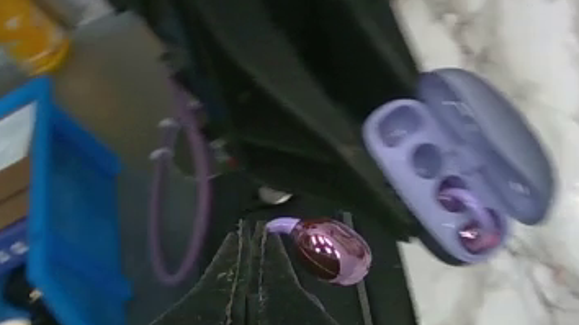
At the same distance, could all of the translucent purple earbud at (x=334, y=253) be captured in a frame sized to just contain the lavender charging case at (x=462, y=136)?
yes
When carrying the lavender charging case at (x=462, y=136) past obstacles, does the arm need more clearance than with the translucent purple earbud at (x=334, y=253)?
yes
